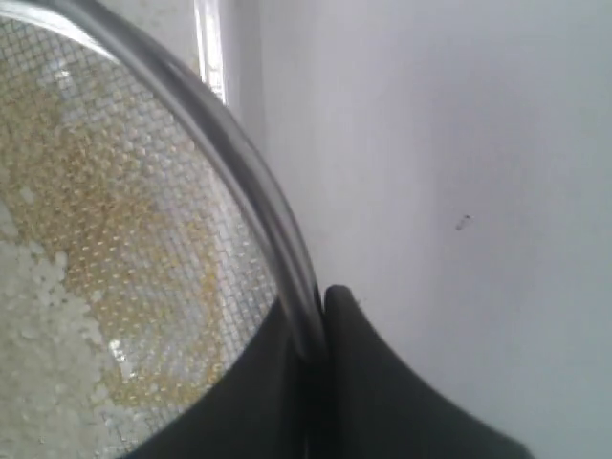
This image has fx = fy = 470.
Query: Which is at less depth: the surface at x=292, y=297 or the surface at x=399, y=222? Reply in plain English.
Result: The surface at x=292, y=297 and the surface at x=399, y=222 differ in depth, and the closer of them is the surface at x=292, y=297.
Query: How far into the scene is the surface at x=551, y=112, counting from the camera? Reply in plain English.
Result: From the viewpoint of this photo, the surface at x=551, y=112 is 187mm away.
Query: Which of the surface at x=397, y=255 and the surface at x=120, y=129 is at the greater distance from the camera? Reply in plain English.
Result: Of the surface at x=397, y=255 and the surface at x=120, y=129, the one with the larger depth is the surface at x=397, y=255.
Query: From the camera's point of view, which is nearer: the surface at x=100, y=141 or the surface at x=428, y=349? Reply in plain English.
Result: Weighing the surface at x=100, y=141 against the surface at x=428, y=349 for camera distance, the nearer is the surface at x=100, y=141.
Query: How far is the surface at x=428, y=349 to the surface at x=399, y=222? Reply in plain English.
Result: The surface at x=428, y=349 and the surface at x=399, y=222 sit about 59mm from each other.
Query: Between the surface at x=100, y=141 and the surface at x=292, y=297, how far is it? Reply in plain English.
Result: Measured point to point, the surface at x=292, y=297 and the surface at x=100, y=141 are 70mm apart.
